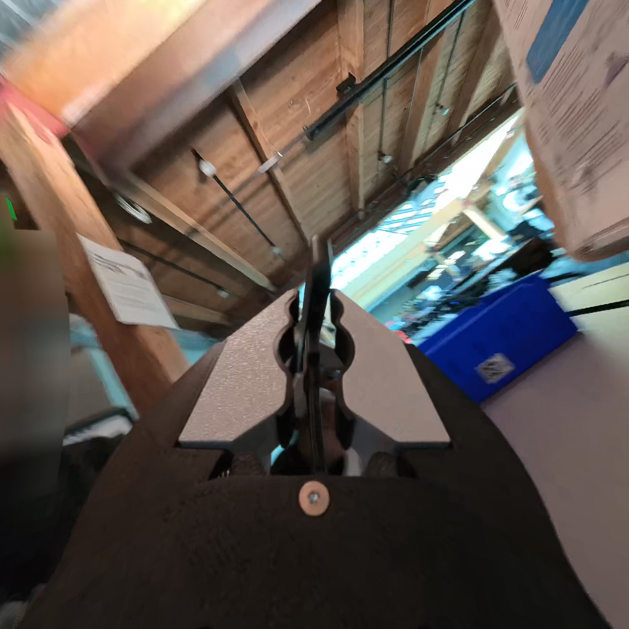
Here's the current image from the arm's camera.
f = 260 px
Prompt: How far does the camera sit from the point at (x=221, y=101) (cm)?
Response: 243.0cm.

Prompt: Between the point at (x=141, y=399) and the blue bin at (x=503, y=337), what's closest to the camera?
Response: The blue bin at (x=503, y=337).

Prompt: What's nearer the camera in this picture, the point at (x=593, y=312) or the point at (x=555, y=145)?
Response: The point at (x=555, y=145).

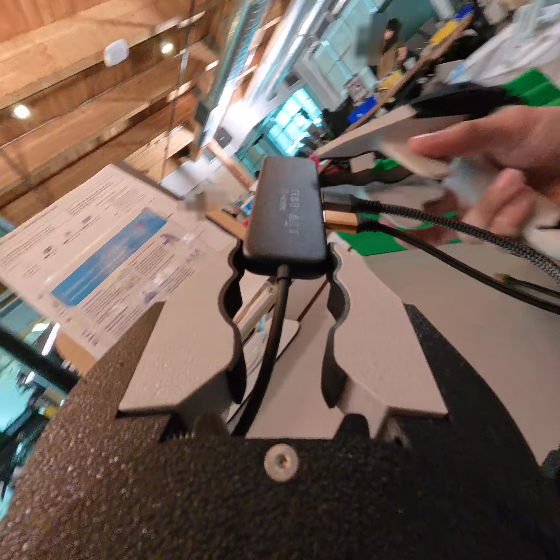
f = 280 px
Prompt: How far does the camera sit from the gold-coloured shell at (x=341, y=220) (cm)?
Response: 15.1cm.

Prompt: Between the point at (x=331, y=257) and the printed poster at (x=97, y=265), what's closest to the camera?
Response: The point at (x=331, y=257).

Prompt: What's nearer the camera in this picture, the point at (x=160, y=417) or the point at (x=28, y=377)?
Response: The point at (x=160, y=417).

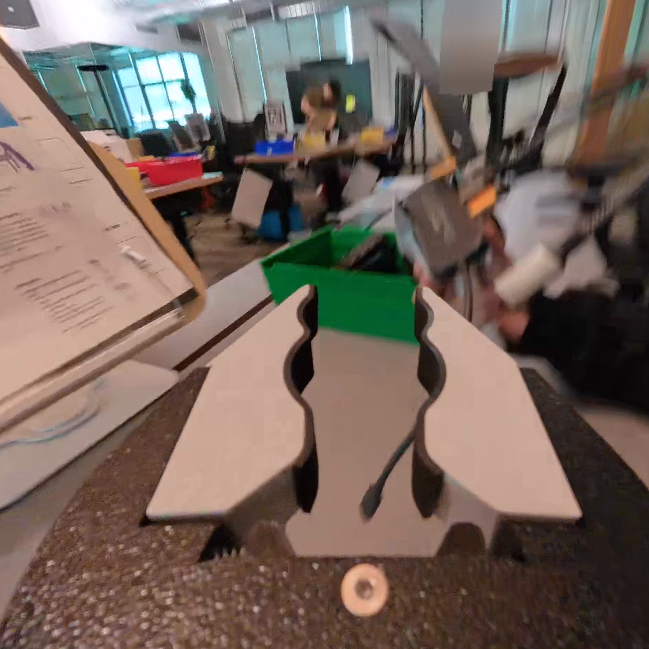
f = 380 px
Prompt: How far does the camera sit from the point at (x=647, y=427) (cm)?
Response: 33.2cm.

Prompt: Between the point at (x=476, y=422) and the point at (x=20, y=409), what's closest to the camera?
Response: The point at (x=476, y=422).

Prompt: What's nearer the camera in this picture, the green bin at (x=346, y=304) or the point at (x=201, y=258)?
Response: The green bin at (x=346, y=304).

